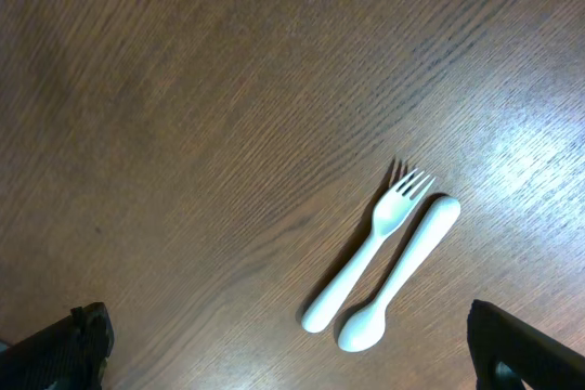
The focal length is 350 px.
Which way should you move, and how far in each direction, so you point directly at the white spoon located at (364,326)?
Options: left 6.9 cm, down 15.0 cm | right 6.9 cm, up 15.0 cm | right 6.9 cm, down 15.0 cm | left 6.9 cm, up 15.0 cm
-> right 6.9 cm, down 15.0 cm
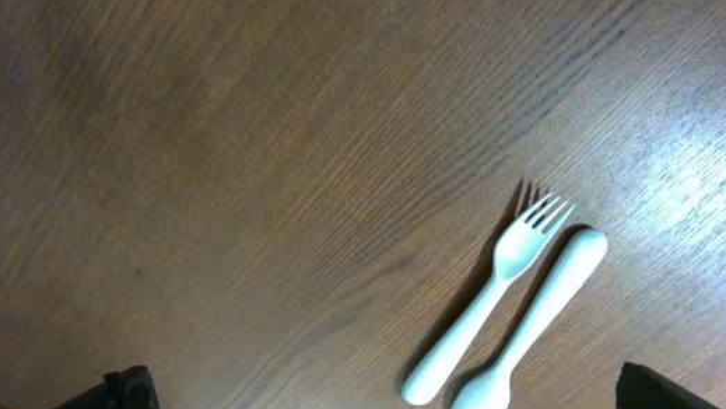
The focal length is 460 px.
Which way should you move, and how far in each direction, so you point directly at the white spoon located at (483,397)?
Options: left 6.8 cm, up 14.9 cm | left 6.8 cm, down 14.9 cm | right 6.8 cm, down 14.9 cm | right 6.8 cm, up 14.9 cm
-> right 6.8 cm, down 14.9 cm
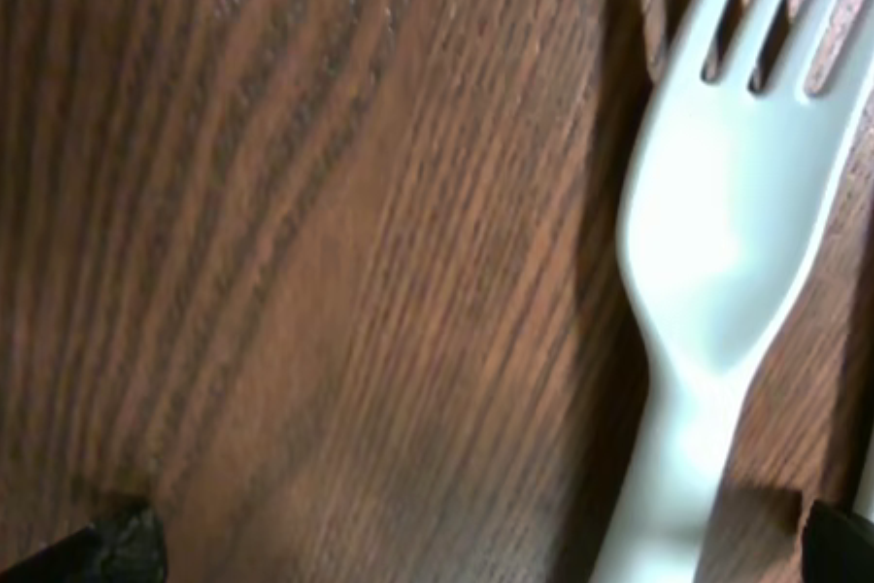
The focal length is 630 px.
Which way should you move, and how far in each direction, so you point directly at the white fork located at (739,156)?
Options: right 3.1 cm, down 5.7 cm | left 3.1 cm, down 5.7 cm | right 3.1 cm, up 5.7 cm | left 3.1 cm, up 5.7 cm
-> right 3.1 cm, up 5.7 cm
